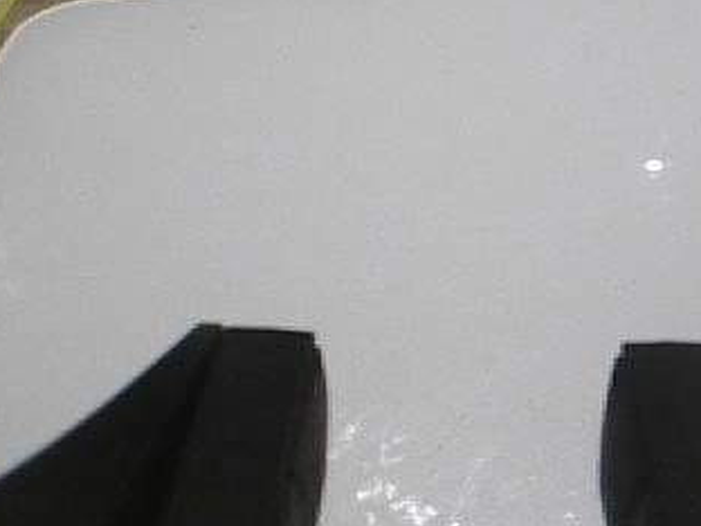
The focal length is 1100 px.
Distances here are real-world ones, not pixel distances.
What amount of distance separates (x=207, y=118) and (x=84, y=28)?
18.2 cm

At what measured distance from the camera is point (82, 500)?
8.6 cm

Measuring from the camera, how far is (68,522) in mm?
82

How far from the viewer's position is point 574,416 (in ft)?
1.541

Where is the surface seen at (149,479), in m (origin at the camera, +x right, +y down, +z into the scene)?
(-0.015, 0.017, 0.091)

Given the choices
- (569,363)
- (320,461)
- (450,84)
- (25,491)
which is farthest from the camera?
(450,84)

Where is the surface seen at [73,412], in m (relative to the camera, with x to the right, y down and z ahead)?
(-0.124, 0.066, 0.529)

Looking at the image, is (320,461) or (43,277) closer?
(320,461)

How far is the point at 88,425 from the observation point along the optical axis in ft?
0.321

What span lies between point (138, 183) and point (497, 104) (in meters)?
0.218

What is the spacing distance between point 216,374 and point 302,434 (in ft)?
0.043

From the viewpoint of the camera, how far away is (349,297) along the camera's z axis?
0.552 m

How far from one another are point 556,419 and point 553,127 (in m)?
0.220

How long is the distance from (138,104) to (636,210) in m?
0.340

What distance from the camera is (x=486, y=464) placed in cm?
45.9

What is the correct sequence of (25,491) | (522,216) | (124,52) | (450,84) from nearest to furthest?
(25,491) → (522,216) → (450,84) → (124,52)

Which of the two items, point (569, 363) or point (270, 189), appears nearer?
point (569, 363)

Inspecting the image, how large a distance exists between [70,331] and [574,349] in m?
0.249

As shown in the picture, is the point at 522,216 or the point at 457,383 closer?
the point at 457,383

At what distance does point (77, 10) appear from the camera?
853mm

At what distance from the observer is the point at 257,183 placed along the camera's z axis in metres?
0.640

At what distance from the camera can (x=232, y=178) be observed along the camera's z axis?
64.9 cm

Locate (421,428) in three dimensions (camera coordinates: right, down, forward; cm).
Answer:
(3.1, 7.0, 48.1)
